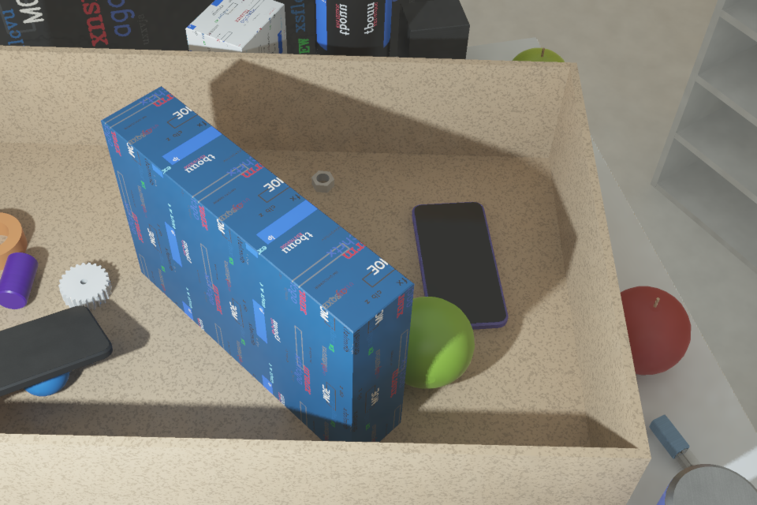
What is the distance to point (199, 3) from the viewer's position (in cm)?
129.3

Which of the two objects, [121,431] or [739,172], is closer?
[121,431]

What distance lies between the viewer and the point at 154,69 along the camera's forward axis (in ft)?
2.869

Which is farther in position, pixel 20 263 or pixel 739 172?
pixel 739 172

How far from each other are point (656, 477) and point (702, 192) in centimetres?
150.2

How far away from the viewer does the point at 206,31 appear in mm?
887

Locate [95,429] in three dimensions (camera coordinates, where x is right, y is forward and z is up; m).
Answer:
(-0.225, 0.751, -0.141)

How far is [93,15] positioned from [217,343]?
65.4 cm

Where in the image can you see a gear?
(85, 286)

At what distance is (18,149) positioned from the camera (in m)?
0.944

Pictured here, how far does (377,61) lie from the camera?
865mm

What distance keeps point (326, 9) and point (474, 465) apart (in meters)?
0.469

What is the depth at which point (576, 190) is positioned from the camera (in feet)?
2.714

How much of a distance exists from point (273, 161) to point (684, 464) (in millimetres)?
476

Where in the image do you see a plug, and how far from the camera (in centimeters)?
(673, 441), 74.9 centimeters

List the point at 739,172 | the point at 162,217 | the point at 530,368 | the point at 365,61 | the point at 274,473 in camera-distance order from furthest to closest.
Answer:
the point at 739,172 → the point at 365,61 → the point at 530,368 → the point at 162,217 → the point at 274,473

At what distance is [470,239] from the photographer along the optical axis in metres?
0.877

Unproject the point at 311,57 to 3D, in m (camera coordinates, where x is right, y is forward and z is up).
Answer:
(-0.062, 0.866, 0.178)

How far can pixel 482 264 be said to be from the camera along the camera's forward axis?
0.858m
